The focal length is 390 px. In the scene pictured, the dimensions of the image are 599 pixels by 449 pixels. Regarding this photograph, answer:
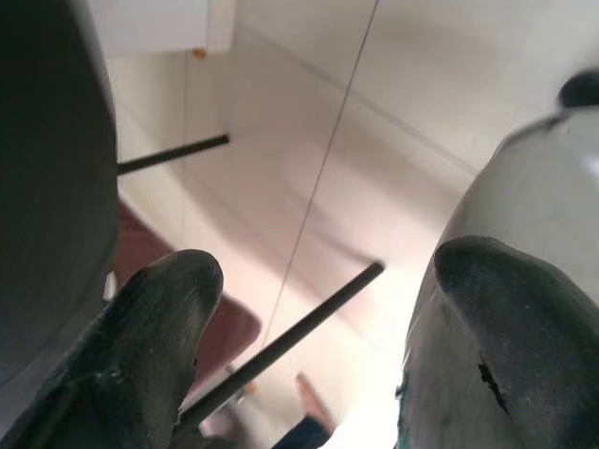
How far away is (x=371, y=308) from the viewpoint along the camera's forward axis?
2.879 ft

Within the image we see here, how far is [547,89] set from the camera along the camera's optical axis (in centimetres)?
52.0

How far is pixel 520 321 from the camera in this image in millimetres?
72

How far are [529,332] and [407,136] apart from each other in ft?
2.127

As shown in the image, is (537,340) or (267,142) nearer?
(537,340)

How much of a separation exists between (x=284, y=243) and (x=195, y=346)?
943mm

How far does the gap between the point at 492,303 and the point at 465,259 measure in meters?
0.013

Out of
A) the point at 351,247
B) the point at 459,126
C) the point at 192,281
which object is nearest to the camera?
the point at 192,281

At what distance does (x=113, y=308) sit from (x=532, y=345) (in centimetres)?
7.5

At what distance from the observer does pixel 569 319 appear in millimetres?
65

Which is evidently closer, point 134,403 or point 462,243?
point 134,403

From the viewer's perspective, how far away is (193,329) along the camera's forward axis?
0.265 feet

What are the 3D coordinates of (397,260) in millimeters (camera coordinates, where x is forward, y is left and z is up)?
(782, -199, -71)

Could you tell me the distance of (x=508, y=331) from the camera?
2.89 inches

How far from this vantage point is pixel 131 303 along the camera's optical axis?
0.226 ft

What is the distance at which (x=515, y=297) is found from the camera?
7.5 cm

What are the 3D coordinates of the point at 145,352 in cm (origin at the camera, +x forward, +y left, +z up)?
(6.4, 2.6, -2.1)

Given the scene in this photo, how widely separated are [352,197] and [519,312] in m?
0.752

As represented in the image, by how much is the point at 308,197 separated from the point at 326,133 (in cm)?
16.5

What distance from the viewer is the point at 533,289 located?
72 millimetres

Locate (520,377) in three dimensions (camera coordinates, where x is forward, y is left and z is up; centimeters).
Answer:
(7.0, -4.0, -2.8)

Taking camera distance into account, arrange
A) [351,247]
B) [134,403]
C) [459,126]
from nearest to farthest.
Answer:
[134,403], [459,126], [351,247]

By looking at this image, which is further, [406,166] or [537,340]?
[406,166]
